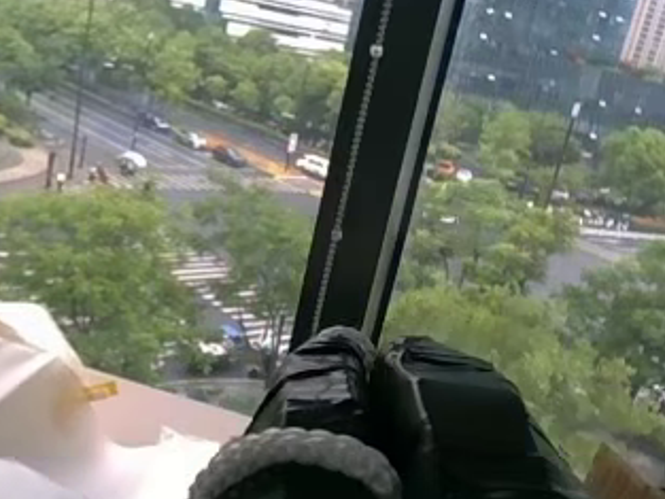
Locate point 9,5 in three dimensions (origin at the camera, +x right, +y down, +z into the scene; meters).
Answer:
(-0.331, -0.250, 0.847)

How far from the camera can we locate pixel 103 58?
0.86 metres

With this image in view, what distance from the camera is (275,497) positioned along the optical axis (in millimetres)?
61

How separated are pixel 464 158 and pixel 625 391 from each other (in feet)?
0.89

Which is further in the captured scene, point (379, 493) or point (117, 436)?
point (117, 436)

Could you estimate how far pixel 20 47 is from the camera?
0.85 metres

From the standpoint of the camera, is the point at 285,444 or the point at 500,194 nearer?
the point at 285,444

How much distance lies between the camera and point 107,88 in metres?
0.86

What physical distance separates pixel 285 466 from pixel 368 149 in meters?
0.57

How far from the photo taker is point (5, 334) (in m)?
0.53

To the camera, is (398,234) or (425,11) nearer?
(425,11)

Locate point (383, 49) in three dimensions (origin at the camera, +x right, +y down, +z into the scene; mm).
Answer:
(35, -140, 601)

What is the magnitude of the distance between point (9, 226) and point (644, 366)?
2.151 ft

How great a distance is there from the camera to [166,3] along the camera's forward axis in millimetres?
826

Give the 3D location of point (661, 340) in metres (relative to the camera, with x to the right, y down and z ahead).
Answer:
(0.306, 0.087, 0.796)

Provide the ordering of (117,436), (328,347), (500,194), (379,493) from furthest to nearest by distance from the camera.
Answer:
1. (500,194)
2. (117,436)
3. (328,347)
4. (379,493)

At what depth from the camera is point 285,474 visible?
0.208ft

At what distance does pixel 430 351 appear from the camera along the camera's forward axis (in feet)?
0.29

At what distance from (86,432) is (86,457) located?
18 mm

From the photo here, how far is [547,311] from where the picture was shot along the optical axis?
804 mm

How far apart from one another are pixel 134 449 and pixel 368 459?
0.49m

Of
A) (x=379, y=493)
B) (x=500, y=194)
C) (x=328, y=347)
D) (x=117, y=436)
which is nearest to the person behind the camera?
(x=379, y=493)

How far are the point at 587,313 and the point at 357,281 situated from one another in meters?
0.27
